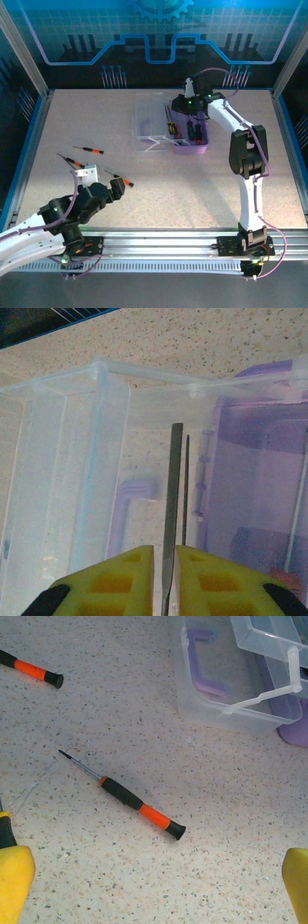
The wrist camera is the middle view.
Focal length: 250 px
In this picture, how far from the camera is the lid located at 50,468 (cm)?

15.5

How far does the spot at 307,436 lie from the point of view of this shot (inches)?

6.6

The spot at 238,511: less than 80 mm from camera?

Nope

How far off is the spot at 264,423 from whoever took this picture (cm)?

18.7

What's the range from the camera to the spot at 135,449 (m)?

0.266

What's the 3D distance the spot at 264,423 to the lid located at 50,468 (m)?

0.154

